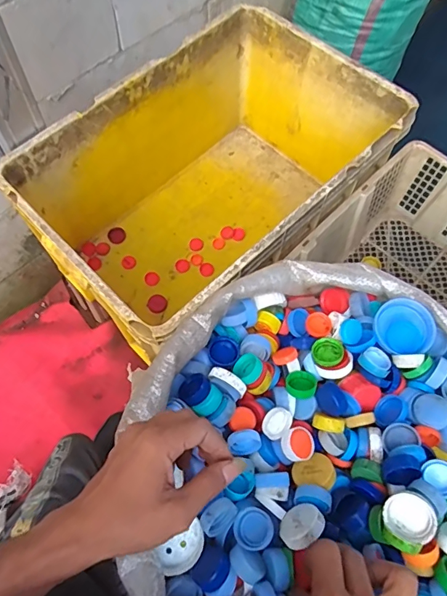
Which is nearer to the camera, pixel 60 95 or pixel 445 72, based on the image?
pixel 60 95

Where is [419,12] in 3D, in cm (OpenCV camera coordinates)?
(51.7, -75.4, 120.4)

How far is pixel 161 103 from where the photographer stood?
88.5 centimetres

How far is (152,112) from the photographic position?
0.886 meters

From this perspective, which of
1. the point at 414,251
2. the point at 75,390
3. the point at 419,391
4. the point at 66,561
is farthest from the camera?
the point at 75,390

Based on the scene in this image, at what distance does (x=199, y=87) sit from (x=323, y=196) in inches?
16.39

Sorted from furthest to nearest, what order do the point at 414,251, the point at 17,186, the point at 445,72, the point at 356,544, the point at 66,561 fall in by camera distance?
the point at 445,72 → the point at 414,251 → the point at 17,186 → the point at 356,544 → the point at 66,561

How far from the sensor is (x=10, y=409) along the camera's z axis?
1.301 m

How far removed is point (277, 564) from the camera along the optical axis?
36.5 cm

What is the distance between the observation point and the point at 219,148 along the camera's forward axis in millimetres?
1131

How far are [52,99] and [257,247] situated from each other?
0.664m

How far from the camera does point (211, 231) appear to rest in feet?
3.353

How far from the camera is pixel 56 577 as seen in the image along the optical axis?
11.00 inches

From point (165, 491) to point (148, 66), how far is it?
2.474 feet

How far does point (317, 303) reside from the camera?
1.633 feet

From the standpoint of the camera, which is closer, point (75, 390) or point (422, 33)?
point (75, 390)

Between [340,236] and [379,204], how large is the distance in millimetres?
164

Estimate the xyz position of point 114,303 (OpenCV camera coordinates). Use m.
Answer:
(-0.154, 0.008, 0.622)

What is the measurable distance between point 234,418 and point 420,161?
0.680 m

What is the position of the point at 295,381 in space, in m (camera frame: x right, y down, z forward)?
(0.072, 0.084, 0.449)

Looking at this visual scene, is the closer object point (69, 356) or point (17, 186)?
point (17, 186)

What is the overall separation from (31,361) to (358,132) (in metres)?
1.088

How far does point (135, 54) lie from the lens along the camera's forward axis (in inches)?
42.50
